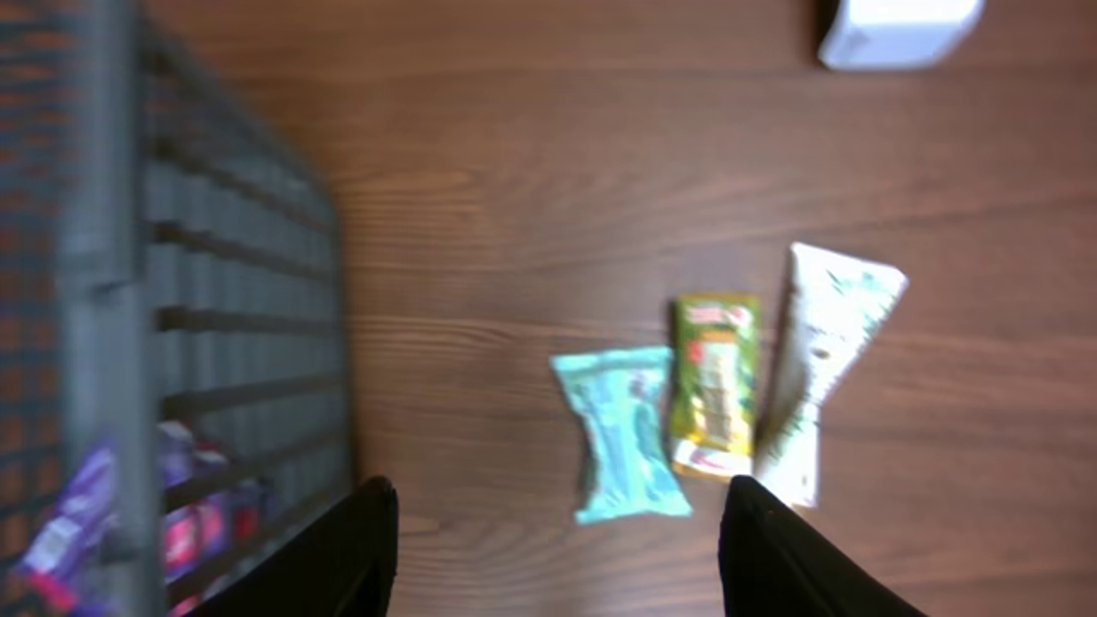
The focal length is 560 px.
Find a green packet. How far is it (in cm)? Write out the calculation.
Location: (713, 316)
Edges: (710, 476), (717, 295)
Size in the image = √((717 − 710)² + (476 − 295)²) = 181 px
True size ≈ 12.7 cm
Depth = focal length × true size / size in the image = 560 × 12.7 / 181 = 39.3 cm
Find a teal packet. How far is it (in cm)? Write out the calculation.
Location: (614, 379)
Edges: (611, 352), (632, 514)
Size in the image = √((632 − 611)² + (514 − 352)²) = 163 px
True size ≈ 12.0 cm
Depth = focal length × true size / size in the image = 560 × 12.0 / 163 = 41.2 cm
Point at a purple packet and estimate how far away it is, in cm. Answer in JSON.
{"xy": [71, 537], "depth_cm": 37.9}
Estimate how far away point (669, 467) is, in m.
0.411
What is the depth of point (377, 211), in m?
0.471
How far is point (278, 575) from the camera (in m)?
0.061
